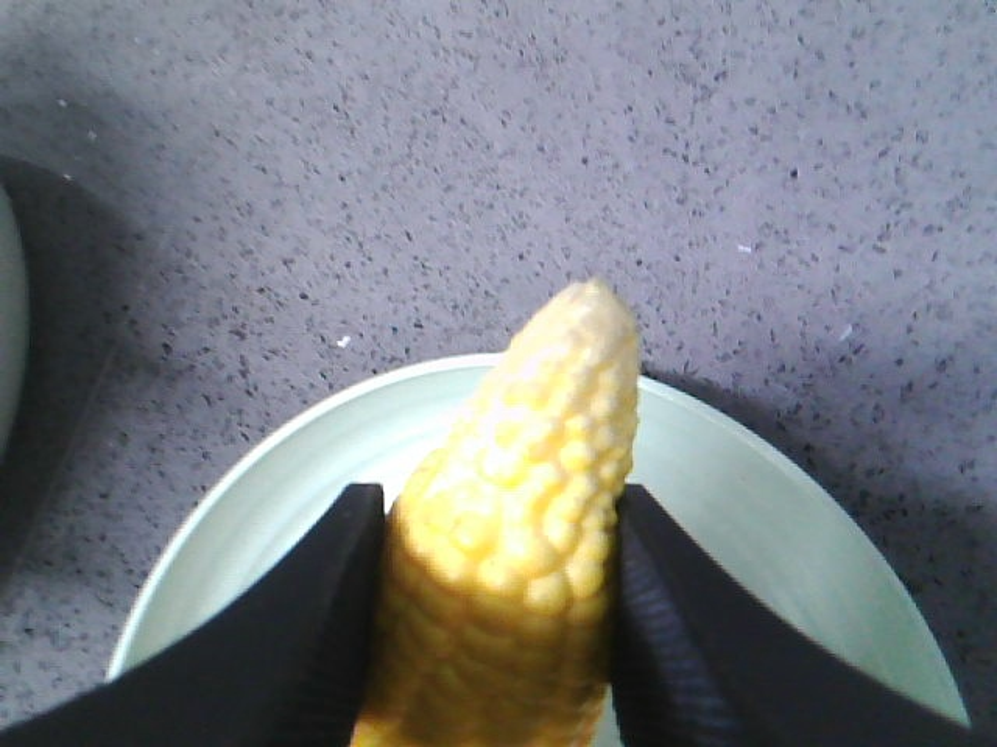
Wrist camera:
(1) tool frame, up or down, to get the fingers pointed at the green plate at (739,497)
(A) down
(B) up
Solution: (A) down
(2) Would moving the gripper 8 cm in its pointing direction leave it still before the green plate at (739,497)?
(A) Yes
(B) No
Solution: (B) No
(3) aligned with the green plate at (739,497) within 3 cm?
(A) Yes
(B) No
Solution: (B) No
